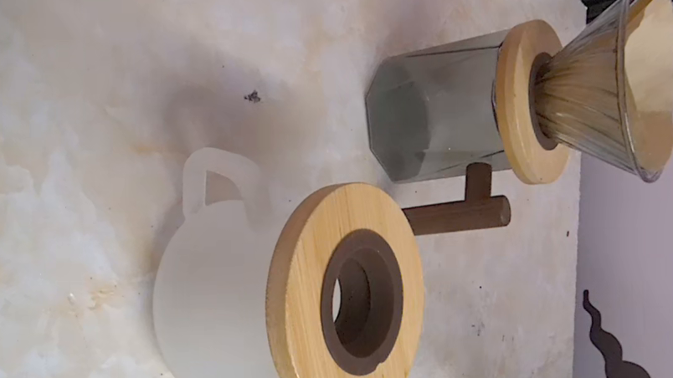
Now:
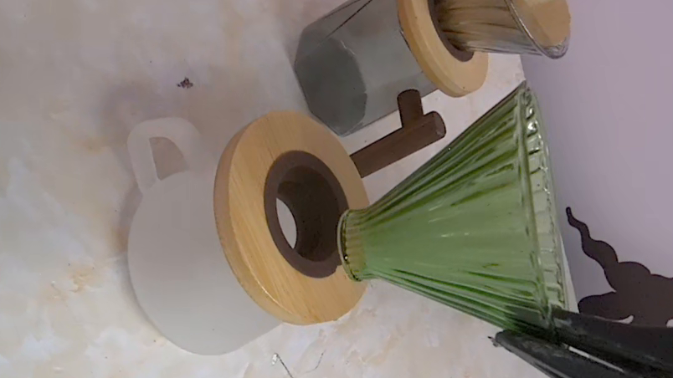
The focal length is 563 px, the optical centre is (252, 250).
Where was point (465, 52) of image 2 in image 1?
[551, 141]
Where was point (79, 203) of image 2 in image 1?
[115, 212]
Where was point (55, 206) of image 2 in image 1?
[90, 212]
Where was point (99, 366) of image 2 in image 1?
out of view
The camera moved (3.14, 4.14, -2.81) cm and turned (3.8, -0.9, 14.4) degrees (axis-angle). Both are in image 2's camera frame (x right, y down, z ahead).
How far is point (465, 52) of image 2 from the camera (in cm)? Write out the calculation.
Match in image 1: (551, 141)
Lens distortion: small, but non-square pixels can throw off triangulation
Depth by eye ≈ 40.3 cm
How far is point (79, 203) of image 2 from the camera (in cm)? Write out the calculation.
Match in image 1: (115, 212)
Lens distortion: small
Without the rotation = (115, 212) rotated by (-3.8, 0.9, -14.4) degrees = (124, 283)
Disparity in y = 283 - 203 = 80 px
Pixels from centre = 283 - 250 = 33 px
Depth = (focal length * move down - pixels from centre * move ahead) / disparity = (563 * 4.14 - 33 * (-2.81)) / 80 = (2330.82 - (-92.73)) / 80 = 2423.55 / 80 = 30.3 cm
